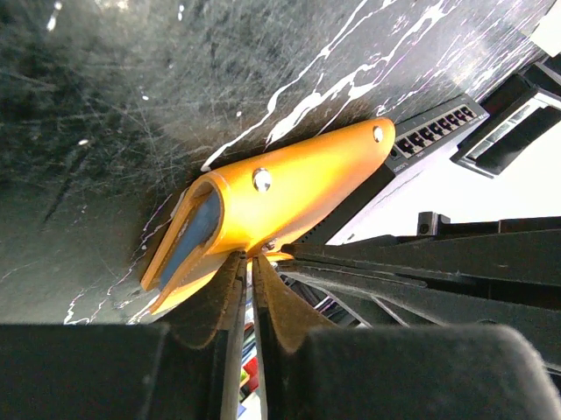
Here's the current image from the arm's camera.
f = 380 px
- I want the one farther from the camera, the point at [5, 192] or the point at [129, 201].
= point at [129, 201]
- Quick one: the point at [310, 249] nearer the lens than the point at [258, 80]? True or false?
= False
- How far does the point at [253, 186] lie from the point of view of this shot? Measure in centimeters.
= 10.7
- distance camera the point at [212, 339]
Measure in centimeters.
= 6.4
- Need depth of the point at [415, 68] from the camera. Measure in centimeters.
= 15.8
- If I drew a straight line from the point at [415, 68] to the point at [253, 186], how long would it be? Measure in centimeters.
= 9.6
